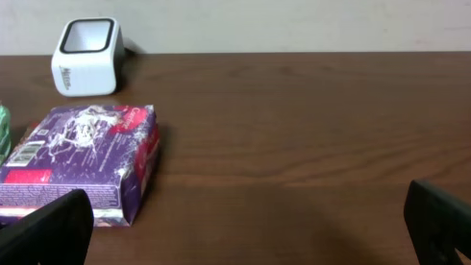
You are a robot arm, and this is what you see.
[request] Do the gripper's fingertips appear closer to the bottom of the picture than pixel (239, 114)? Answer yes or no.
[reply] yes
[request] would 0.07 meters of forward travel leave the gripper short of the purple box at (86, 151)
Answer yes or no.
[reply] yes
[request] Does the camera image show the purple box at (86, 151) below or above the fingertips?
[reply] above
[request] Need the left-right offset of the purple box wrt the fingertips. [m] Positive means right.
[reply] -0.138
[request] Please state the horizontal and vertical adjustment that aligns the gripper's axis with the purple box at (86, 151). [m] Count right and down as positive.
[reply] -0.138, 0.085
